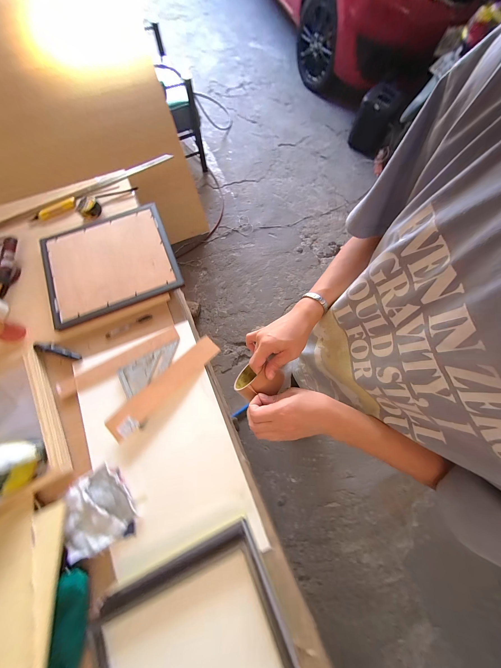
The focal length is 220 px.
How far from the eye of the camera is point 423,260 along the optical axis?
0.211 m

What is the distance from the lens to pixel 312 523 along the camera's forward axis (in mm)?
1163

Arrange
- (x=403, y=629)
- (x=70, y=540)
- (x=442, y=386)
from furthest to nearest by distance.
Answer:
(x=403, y=629), (x=70, y=540), (x=442, y=386)

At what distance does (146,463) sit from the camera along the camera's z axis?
55.4cm

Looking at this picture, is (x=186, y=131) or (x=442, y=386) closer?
(x=442, y=386)

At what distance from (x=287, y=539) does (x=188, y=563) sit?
3.053ft

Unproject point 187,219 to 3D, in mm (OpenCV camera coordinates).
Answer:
(-488, -886, 1670)

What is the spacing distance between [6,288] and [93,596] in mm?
852

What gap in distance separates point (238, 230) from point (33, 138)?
1318mm

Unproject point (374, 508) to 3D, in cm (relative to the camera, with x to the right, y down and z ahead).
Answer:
(67.6, 94.6, 117.1)

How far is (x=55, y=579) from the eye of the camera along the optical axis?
447 mm

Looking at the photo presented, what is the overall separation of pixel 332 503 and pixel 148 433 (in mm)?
1163

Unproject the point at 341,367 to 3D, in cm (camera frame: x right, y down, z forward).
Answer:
(15.6, 5.8, 36.7)

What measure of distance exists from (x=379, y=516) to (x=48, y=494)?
1464 mm

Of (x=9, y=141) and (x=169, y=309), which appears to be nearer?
(x=169, y=309)

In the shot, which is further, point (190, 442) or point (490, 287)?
point (190, 442)

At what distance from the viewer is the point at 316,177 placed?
73.77 inches

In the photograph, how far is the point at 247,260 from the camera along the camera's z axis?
1.626m

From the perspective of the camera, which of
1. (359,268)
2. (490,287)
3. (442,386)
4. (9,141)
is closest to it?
(490,287)

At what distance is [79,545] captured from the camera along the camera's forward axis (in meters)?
0.495

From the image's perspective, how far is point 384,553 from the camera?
1.135 m

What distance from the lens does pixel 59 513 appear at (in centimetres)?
50.6

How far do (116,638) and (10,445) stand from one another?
1.467 ft
